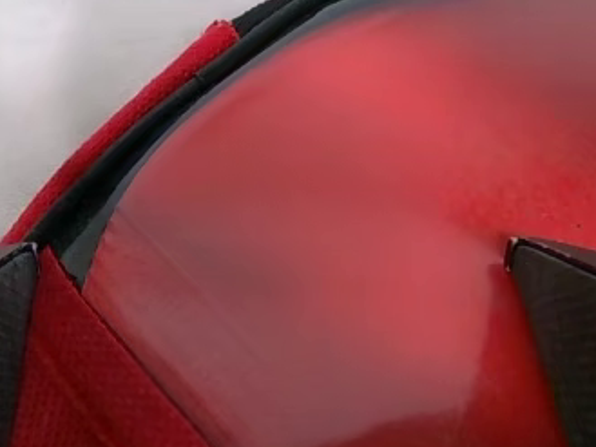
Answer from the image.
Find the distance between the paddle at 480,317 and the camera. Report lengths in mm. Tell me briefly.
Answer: 105mm from the camera.
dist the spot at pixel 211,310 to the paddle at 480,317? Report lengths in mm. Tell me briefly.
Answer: Looks like 38mm.
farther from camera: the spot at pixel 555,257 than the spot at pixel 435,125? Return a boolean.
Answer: False
